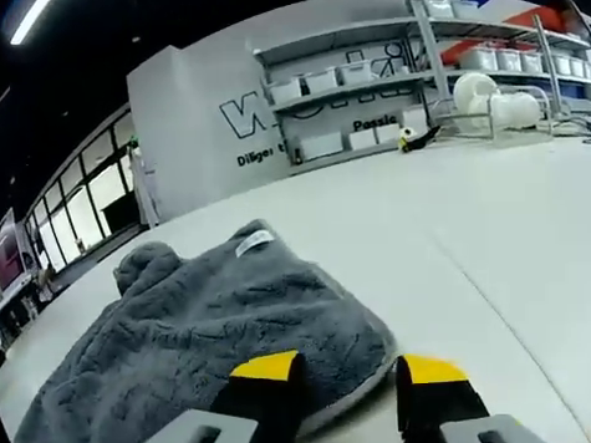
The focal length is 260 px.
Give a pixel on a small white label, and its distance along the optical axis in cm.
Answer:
(253, 242), 32.2 cm

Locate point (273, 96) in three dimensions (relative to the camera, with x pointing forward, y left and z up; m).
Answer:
(2.147, 0.234, 1.104)

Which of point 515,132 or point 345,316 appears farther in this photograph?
point 515,132

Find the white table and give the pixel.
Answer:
(577, 237)

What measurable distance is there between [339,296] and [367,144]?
231.4cm

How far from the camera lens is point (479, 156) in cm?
51.7

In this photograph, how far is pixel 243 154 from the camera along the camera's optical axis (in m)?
2.793

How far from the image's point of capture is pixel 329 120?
101.64 inches

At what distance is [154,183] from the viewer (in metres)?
2.726

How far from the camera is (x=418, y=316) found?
143 mm

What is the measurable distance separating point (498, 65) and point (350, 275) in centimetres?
285.9

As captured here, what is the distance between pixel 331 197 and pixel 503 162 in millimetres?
380

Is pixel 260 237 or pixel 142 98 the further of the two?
pixel 142 98

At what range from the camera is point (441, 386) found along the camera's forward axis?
6.8 cm

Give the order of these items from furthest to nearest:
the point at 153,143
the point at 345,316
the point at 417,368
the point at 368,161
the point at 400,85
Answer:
the point at 153,143
the point at 400,85
the point at 368,161
the point at 345,316
the point at 417,368

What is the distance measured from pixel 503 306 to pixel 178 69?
3299 millimetres

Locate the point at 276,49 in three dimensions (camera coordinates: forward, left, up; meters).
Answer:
(1.960, 0.232, 1.513)

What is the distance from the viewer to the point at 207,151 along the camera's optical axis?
108.40 inches

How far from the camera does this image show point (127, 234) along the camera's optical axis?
7.987ft
